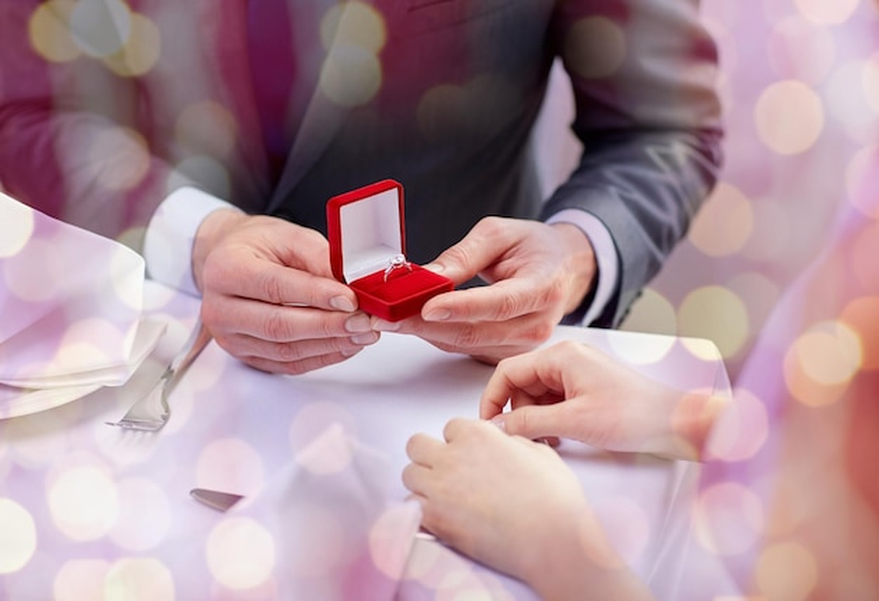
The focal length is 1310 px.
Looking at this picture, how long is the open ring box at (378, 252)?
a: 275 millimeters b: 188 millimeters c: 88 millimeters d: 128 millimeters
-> c
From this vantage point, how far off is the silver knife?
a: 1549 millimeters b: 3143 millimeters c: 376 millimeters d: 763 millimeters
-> d
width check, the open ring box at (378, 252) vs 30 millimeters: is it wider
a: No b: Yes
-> b
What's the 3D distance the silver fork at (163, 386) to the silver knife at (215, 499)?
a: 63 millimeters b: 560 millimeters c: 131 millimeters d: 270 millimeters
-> c
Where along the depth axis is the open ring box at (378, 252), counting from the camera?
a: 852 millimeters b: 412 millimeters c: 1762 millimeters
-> a
